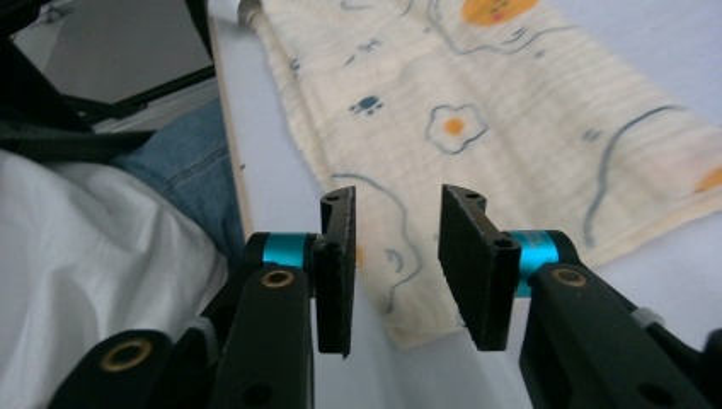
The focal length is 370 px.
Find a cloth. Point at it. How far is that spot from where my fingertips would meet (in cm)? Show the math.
Where the fingertips would meet: at (389, 225), depth ≈ 11.2 cm
Cloth: at (467, 94), depth ≈ 18.7 cm
Ahead = object depth - fingertip depth = 18.7 - 11.2 = 7.5 cm
Right of the fingertips ≈ 4.5 cm
Down from the fingertips ≈ -6.2 cm
Distance = sqrt(ahead^2 + right^2 + down^2) = sqrt(7.5^2 + 4.5^2 + (-6.2)^2) = 10.7 cm
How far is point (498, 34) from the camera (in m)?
0.205
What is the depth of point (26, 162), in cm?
26.0
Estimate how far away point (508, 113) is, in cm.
17.5
